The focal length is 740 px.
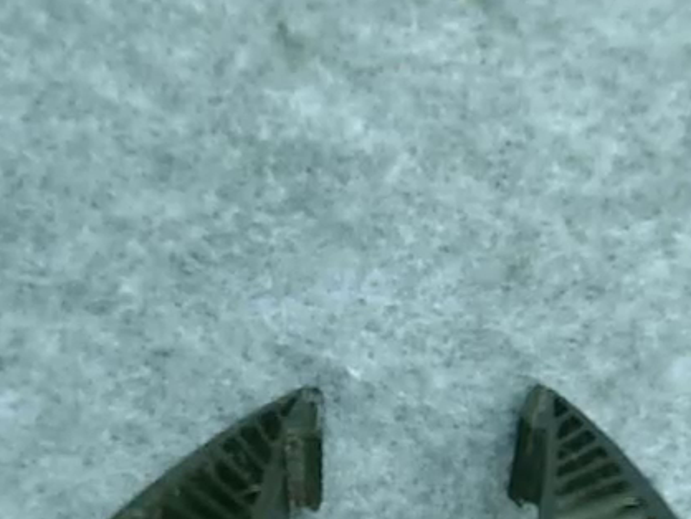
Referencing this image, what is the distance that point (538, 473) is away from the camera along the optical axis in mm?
107

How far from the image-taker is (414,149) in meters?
0.12

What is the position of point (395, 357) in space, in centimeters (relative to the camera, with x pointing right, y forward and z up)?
(0.8, 11.8, -1.6)

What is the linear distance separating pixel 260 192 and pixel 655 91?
64 millimetres

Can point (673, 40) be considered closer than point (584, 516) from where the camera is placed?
No

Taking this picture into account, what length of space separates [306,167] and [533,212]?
0.120 ft

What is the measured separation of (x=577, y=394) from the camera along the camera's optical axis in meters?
0.12

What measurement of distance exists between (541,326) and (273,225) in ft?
0.15

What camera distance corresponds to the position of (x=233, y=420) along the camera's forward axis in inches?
4.62

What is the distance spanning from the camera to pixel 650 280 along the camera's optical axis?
12.0cm

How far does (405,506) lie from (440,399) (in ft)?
0.06

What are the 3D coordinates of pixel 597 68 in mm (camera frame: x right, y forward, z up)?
(39, 116, 30)

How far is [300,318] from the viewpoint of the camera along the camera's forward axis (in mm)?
116

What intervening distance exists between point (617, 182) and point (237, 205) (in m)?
0.06

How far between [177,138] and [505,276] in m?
0.06

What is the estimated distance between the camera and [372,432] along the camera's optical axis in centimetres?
11.9

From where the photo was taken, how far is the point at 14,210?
4.40 inches

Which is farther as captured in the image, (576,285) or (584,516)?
(576,285)

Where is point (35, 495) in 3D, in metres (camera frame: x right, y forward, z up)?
(-0.047, 0.116, -0.036)

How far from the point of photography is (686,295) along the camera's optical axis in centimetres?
12.0
